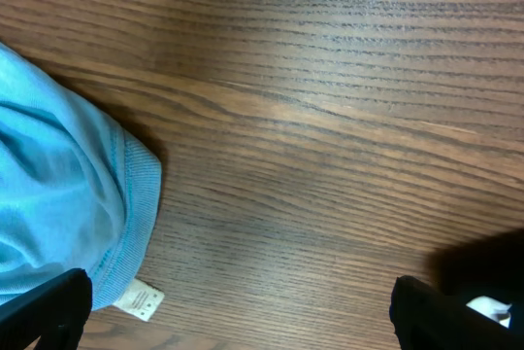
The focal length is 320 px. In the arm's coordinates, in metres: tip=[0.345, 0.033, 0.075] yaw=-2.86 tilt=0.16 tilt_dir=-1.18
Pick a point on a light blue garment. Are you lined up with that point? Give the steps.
Light blue garment: at (47, 176)
Spot straight below the gripper: (244, 192)
Offset right in the picture ~ -0.103 m
Offset up in the picture ~ 0.012 m
Picture right, in the arm's axes = (cos(yaw), sin(yaw)) = (cos(-2.86), sin(-2.86)) = (-0.961, -0.278)
Picture up, in the arm's axes = (-sin(yaw), cos(yaw)) = (0.278, -0.961)
Move = offset right * picture right + offset up * picture up = -0.103 * (-0.961, -0.278) + 0.012 * (0.278, -0.961) = (0.102, 0.017) m
New position = tip + move = (0.345, 0.033) + (0.102, 0.017) = (0.447, 0.050) m
Distance to move = sqrt(0.102**2 + 0.017**2) = 0.103 m
Lined up (within 0.02 m)? 0.103 >= 0.02, so no
